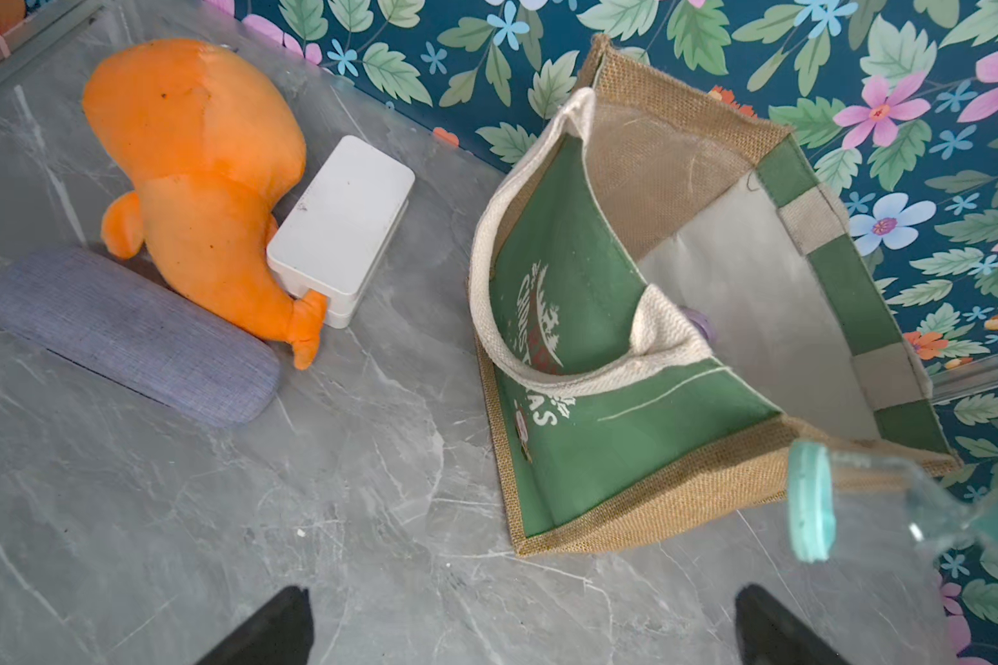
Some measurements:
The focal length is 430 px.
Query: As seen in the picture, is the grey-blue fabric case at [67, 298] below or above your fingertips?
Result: above
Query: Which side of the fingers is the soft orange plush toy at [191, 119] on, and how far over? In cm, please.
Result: 21.9 to the left
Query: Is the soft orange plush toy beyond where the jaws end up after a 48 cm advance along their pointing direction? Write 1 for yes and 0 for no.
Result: 0
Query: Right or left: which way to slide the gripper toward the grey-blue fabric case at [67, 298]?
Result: left
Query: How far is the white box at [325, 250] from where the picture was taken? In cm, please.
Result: 32.6
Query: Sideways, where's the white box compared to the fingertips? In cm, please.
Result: 15.5 to the left
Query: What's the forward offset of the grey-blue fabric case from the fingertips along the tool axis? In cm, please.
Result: 18.4
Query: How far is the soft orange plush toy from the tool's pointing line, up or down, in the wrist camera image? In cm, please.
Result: 9.3 up
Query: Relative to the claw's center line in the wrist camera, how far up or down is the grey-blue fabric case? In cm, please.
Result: 0.3 up
